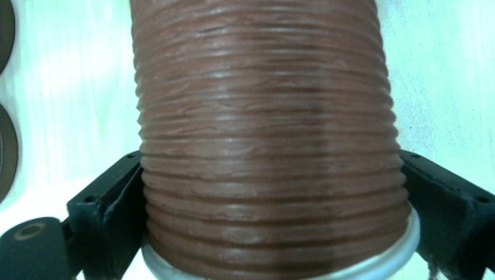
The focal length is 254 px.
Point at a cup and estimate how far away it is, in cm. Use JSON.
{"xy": [268, 117], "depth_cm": 5.2}
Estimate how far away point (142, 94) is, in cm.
6.9
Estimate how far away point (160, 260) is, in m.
0.063
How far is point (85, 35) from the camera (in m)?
0.191
